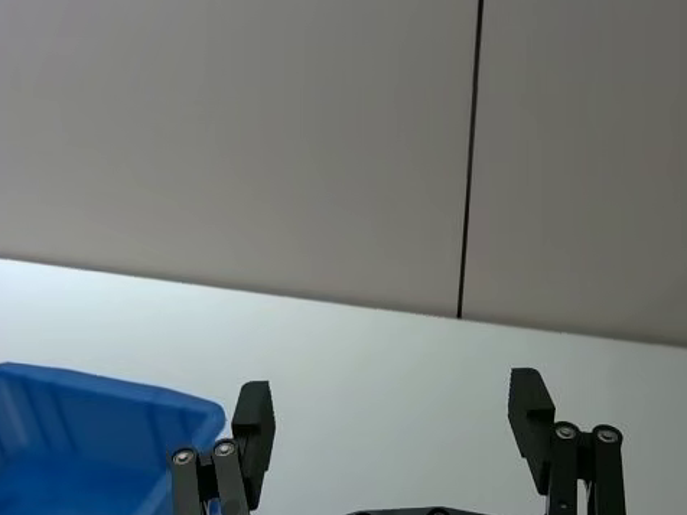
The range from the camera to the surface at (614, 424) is 41.9 cm.
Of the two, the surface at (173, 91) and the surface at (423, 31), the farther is the surface at (173, 91).
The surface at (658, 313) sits 49.1 cm from the camera.
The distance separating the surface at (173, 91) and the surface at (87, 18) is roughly 10.0 cm.
